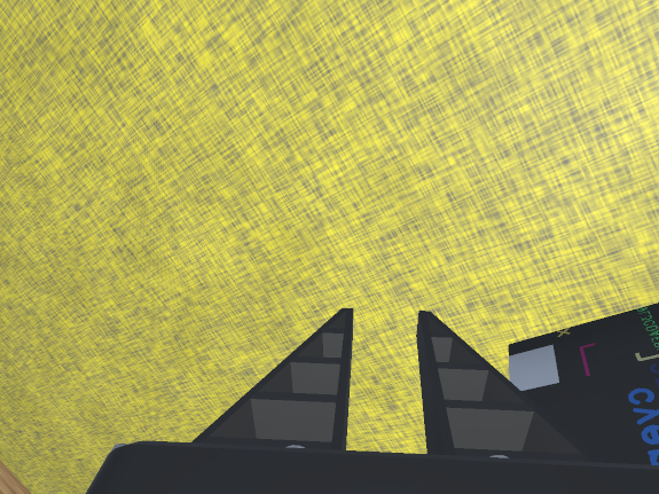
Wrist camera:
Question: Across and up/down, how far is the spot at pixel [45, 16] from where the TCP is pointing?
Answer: Left: 200 millimeters, up: 75 millimeters

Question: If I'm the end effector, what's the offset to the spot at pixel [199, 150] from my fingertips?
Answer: Left: 109 millimeters, up: 3 millimeters, forward: 143 millimeters

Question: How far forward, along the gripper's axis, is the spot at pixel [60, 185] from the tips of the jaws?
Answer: 172 millimeters

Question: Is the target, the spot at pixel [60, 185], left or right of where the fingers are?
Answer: Left

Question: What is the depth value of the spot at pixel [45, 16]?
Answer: 252 millimeters

